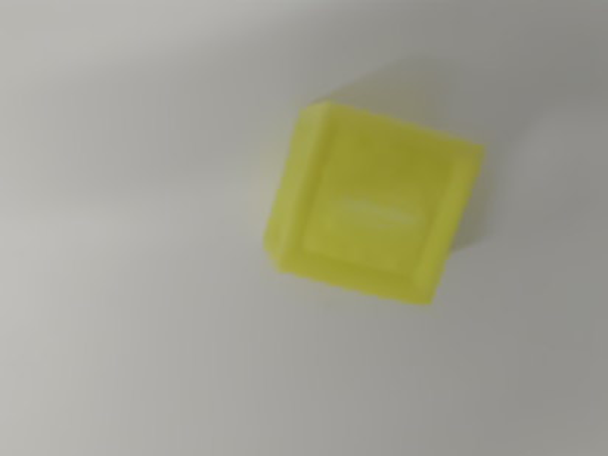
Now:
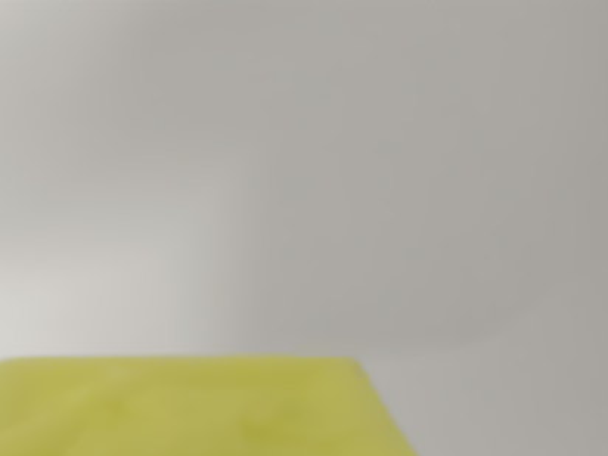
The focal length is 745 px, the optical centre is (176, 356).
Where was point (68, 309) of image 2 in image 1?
[288, 125]
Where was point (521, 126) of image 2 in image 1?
[579, 87]
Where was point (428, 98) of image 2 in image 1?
[533, 55]
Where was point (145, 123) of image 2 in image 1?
[371, 23]
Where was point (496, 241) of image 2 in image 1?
[548, 153]
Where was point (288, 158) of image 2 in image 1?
[445, 68]
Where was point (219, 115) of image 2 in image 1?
[414, 31]
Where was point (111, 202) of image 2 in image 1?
[335, 66]
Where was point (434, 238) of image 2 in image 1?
[513, 141]
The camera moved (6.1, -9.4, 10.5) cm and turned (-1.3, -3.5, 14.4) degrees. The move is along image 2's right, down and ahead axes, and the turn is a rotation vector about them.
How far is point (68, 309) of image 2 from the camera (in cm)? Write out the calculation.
In image 1: (288, 125)
Lens distortion: small
With the camera's turn undone = (288, 125) rotated by (1.3, 3.5, -14.4) degrees = (271, 78)
Disparity in y = 78 - 309 = -231 px
Pixels from centre = 78 - 356 = -278 px
Depth = (focal length * move down - pixels from centre * move ahead) / disparity = (745 * (-9.4) - (-278) * 10.5) / (-231) = (-7003 - (-2919)) / (-231) = -4084 / (-231) = 17.7 cm
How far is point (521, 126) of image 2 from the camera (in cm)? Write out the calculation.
In image 1: (579, 87)
Lens distortion: small
With the camera's turn undone = (579, 87) rotated by (1.3, 3.5, -14.4) degrees = (557, -43)
Disparity in y = -43 - 126 = -169 px
Pixels from centre = -43 - 356 = -399 px
Depth = (focal length * move down - pixels from centre * move ahead) / disparity = (745 * (-9.4) - (-399) * 10.5) / (-169) = (-7003 - (-4189.5)) / (-169) = -2813.5 / (-169) = 16.6 cm
